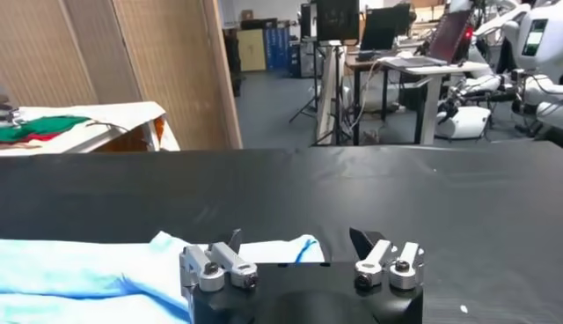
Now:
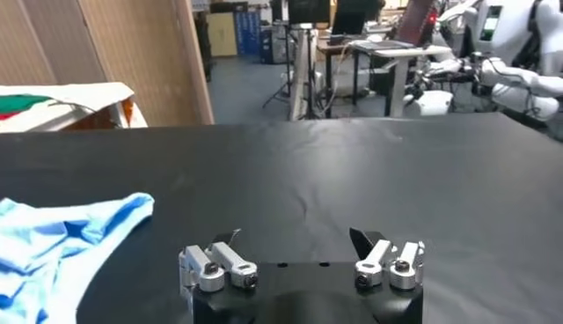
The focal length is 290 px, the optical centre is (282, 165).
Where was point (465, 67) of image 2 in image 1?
[506, 85]
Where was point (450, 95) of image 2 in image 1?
[488, 111]
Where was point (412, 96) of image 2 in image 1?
[445, 113]
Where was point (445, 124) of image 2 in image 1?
[482, 153]
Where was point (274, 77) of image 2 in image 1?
[302, 91]
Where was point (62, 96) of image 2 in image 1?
[100, 116]
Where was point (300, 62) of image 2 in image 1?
[328, 78]
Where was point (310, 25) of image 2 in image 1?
[338, 42]
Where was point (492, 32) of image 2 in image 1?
[536, 46]
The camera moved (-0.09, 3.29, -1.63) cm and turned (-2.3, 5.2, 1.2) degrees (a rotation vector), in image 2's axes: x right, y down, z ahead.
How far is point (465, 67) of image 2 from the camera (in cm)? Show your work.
Match in image 1: (506, 85)
Lens distortion: small
With the camera's turn undone = (506, 85) rotated by (2.3, -5.2, -1.2) degrees = (467, 74)
Shift in y = 74 - 67 = 7 px, too small to triangulate
Depth ≈ 125.6 cm
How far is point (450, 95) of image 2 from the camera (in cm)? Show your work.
Match in image 1: (488, 111)
Lens distortion: small
With the camera's turn undone = (488, 111) rotated by (2.3, -5.2, -1.2) degrees = (451, 98)
Shift in y = 98 - 95 = 3 px, too small to triangulate
Depth ≈ 256.6 cm
